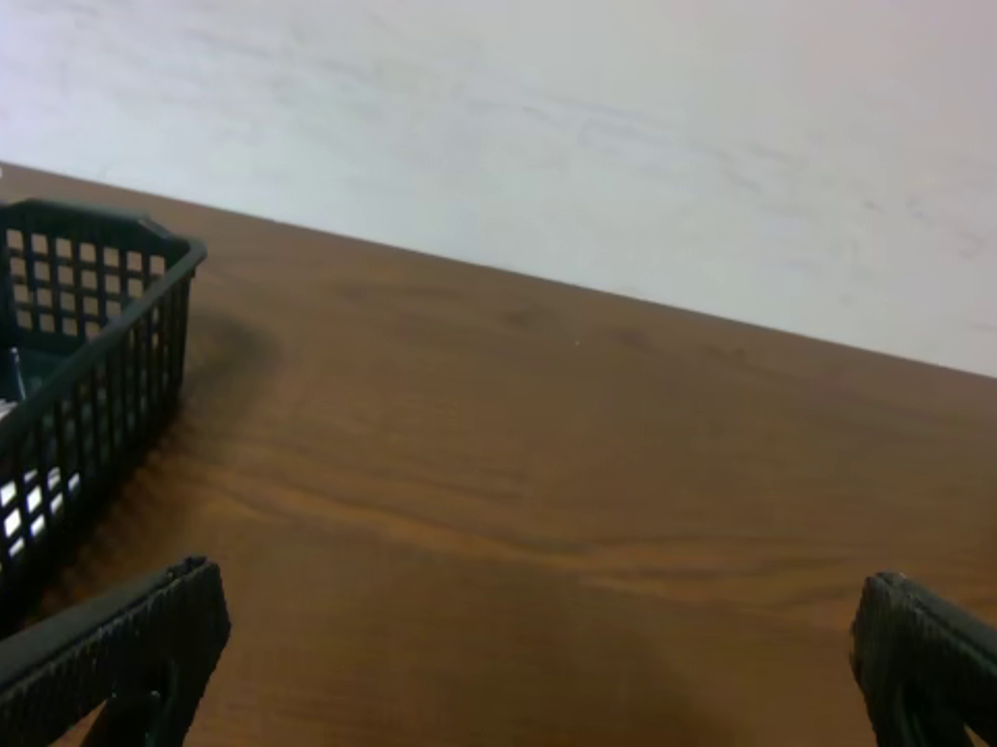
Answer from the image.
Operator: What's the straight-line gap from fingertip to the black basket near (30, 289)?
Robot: Looks like 15.3 inches.
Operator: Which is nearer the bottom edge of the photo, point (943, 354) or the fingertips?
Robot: The fingertips are nearer the bottom of the photo than point (943, 354).
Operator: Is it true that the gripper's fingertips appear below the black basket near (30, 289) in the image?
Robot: Yes.
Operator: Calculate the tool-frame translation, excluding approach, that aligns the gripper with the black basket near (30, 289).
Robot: Move 10.8 inches to the left and 1.5 inches down.
